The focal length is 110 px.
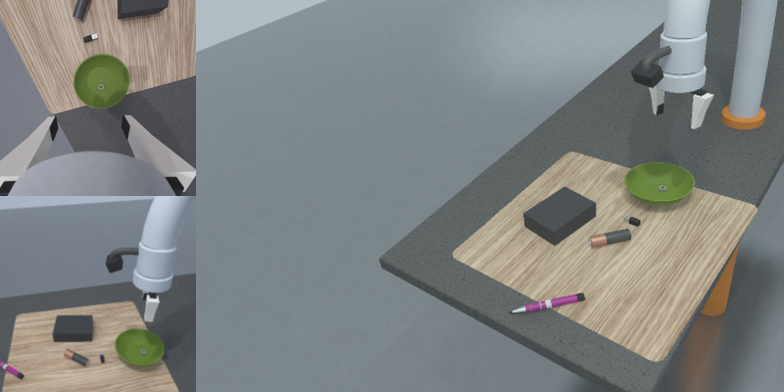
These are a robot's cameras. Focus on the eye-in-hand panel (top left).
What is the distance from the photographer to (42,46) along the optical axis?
235mm

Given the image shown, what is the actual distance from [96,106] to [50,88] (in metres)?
0.132

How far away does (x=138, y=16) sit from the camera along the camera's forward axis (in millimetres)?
227

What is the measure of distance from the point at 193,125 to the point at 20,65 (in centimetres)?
111.0

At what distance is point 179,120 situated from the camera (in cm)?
33.4

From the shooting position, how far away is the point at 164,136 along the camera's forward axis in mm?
356

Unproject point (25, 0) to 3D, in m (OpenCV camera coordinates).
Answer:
(-0.148, -0.196, 0.201)

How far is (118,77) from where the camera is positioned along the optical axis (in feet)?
0.855

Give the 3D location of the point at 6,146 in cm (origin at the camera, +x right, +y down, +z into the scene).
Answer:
(-108.1, 57.6, 115.0)

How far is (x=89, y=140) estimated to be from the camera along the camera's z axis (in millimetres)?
349

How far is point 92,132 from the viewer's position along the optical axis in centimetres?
33.7

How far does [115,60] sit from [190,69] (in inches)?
7.58

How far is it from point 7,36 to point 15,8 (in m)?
0.797

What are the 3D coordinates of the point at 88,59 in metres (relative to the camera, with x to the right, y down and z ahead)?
(-0.021, -0.081, 0.223)

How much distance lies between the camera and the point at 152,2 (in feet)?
0.627

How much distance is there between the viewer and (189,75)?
0.927ft
